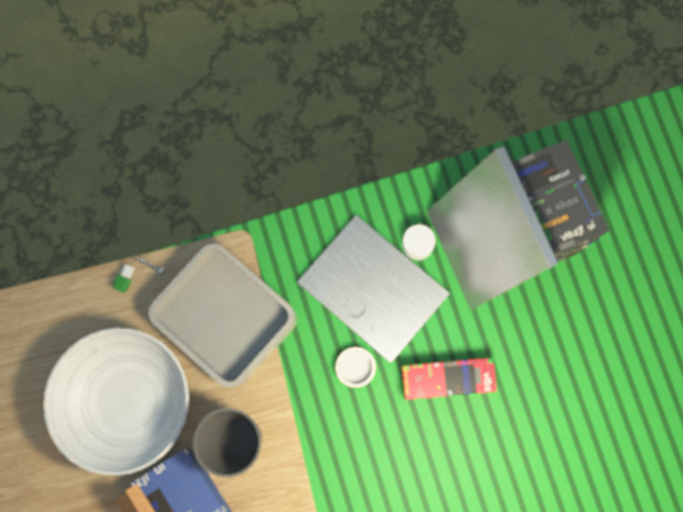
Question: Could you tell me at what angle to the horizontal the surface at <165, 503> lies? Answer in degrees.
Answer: about 0 deg

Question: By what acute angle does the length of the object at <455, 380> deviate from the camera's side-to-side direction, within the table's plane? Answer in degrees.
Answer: about 5 deg

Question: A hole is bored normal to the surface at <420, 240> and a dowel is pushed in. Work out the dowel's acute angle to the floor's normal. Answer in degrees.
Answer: about 0 deg

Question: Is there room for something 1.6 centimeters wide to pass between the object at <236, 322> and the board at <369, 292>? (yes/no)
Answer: yes

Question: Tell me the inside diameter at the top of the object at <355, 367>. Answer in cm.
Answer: about 4.3 centimeters

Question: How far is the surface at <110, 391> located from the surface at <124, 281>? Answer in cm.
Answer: about 14.2 centimeters

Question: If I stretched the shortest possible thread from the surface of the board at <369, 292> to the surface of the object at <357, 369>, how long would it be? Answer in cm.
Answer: about 0.9 centimeters

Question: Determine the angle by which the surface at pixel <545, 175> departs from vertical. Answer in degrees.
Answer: about 90 deg

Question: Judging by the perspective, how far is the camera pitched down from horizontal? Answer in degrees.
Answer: about 80 deg

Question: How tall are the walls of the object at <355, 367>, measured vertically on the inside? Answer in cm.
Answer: about 1.8 centimeters

